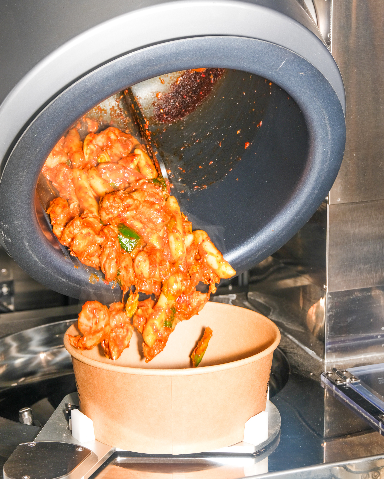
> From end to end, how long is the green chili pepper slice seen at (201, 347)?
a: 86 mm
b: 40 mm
b
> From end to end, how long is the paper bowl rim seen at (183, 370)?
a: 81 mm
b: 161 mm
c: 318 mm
b
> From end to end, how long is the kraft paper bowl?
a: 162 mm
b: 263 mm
a
